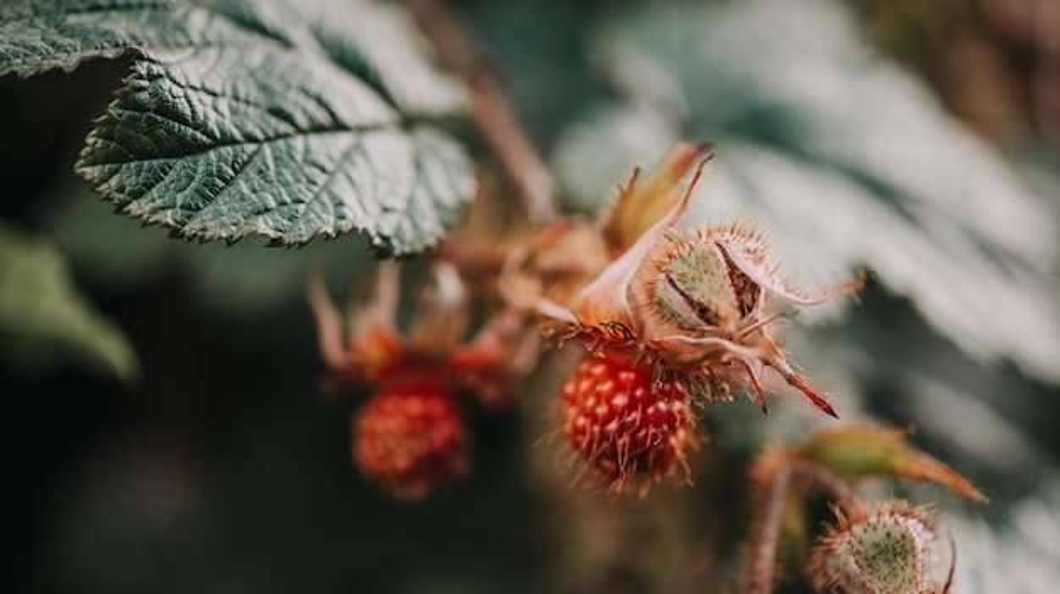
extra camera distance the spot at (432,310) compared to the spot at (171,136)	1.0 inches
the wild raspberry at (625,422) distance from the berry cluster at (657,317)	0.4 inches
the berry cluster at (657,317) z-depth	4.1 inches
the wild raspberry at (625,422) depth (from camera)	4.2 inches
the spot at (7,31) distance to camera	4.3 inches
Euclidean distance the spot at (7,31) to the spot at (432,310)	2.0 inches
